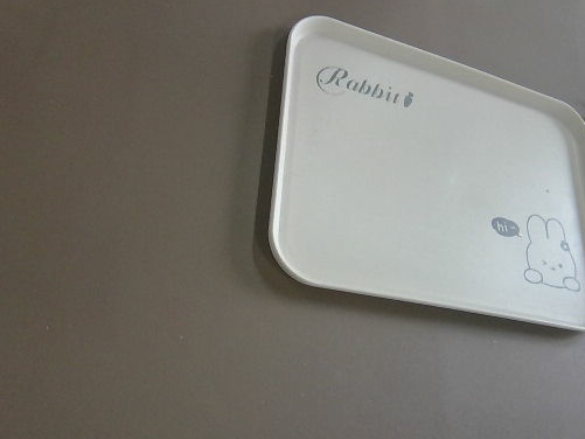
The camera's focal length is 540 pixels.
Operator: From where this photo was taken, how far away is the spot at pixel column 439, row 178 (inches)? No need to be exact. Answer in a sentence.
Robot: From where the picture was taken, the spot at pixel column 439, row 178 is about 17 inches away.
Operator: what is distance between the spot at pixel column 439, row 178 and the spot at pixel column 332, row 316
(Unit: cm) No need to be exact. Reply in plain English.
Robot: Straight-line distance, the spot at pixel column 439, row 178 to the spot at pixel column 332, row 316: 15 centimetres.
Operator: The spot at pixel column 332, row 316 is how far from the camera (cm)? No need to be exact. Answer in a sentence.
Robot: From where the picture was taken, the spot at pixel column 332, row 316 is about 36 centimetres away.
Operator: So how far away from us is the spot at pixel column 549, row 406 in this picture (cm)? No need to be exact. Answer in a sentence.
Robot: The spot at pixel column 549, row 406 has a depth from the camera of 40 centimetres.
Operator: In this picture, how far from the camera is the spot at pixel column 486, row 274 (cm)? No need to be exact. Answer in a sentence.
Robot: In this image, the depth of the spot at pixel column 486, row 274 is roughly 42 centimetres.
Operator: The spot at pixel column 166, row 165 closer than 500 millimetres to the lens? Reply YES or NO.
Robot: YES
